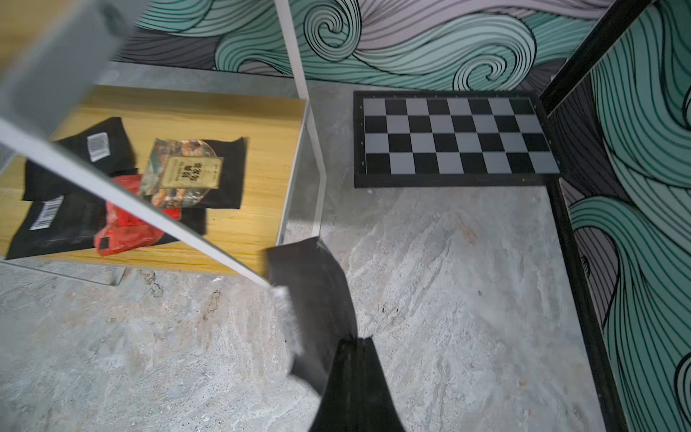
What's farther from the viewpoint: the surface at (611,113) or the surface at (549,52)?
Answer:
The surface at (549,52)
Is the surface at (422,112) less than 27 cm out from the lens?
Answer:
No
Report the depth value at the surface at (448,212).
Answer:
41.2 cm
